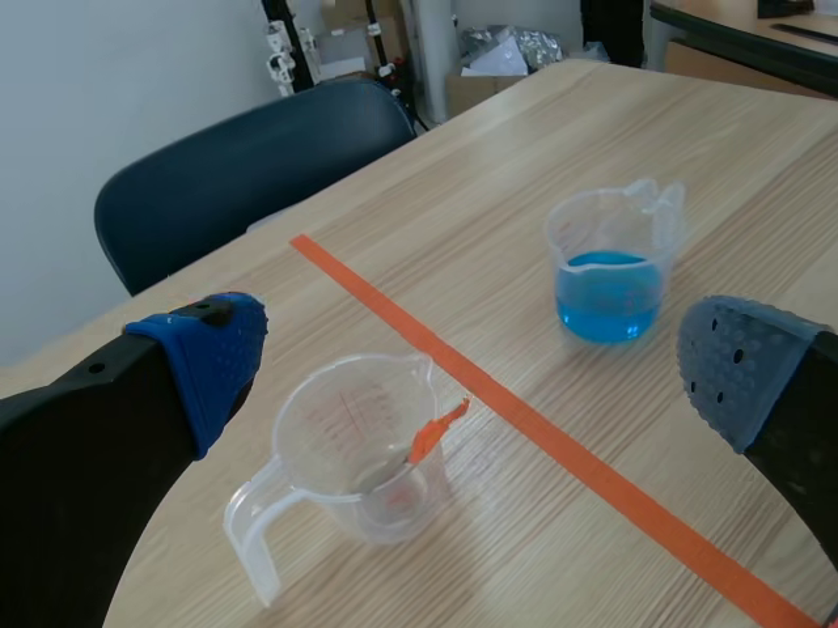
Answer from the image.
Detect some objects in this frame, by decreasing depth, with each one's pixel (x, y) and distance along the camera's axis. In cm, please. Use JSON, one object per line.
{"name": "cardboard box", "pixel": [462, 92], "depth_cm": 214.3}
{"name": "dark blue chair", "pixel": [190, 198], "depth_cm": 65.3}
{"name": "clear plastic measuring cup", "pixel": [614, 251], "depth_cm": 41.1}
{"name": "clear plastic measuring cup", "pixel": [342, 441], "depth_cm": 33.5}
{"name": "orange tape strip", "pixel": [758, 601], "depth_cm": 25.8}

